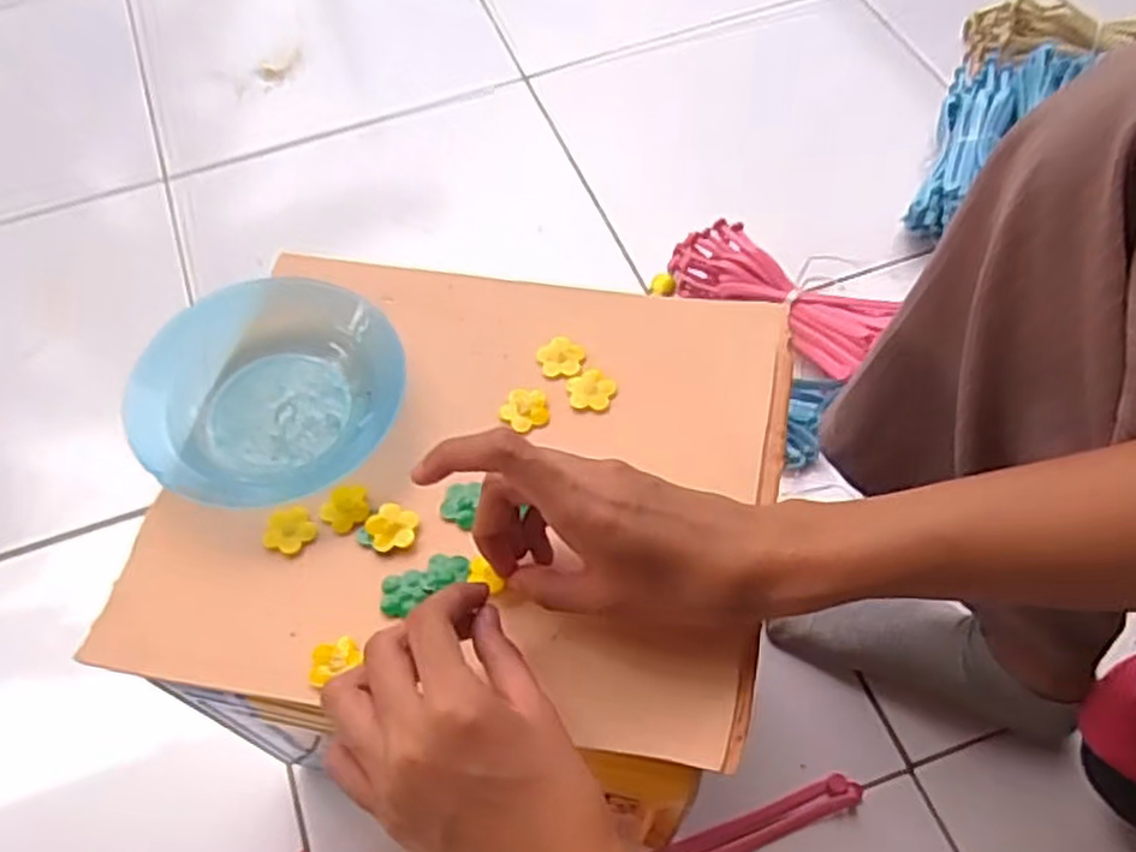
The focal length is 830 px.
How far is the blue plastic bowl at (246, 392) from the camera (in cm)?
40.1
